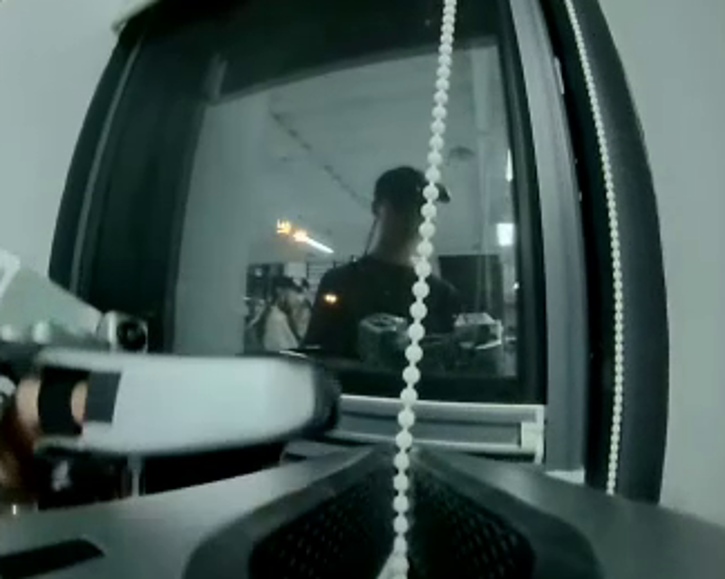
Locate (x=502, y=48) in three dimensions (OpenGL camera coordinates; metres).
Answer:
(0.148, 0.264, -0.298)

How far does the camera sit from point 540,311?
259 mm

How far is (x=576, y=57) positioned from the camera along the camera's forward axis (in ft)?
0.750

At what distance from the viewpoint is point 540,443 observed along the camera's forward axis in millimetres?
234

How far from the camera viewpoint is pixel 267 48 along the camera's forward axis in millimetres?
395

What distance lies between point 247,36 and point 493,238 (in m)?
0.447

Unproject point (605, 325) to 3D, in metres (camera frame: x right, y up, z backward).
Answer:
(0.185, -0.030, -0.221)

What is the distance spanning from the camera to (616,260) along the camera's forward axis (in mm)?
200

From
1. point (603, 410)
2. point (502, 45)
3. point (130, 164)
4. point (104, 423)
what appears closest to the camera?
point (104, 423)

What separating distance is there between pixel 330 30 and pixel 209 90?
197 mm

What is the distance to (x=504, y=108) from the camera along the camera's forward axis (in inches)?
11.53

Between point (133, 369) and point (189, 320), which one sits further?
point (189, 320)

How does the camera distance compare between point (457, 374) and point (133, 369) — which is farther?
point (457, 374)

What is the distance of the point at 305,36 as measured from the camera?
37.5 cm

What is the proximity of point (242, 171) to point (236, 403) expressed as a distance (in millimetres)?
365

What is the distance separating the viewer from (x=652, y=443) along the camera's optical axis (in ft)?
0.562

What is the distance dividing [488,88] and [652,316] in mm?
268
